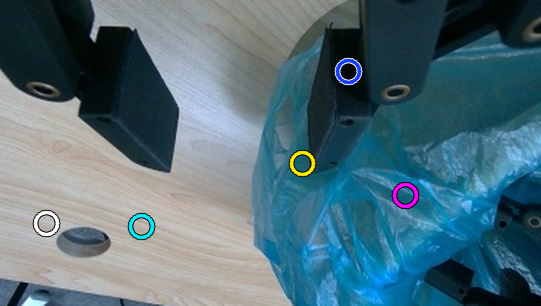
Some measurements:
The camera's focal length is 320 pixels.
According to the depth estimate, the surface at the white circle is 30.6 cm from the camera.
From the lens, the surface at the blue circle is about 7.2 cm away.
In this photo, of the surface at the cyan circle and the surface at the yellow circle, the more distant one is the surface at the cyan circle.
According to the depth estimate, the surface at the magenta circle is 10.7 cm from the camera.
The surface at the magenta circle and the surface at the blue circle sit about 5.6 cm from each other.
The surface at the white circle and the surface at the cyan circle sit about 8.6 cm from each other.
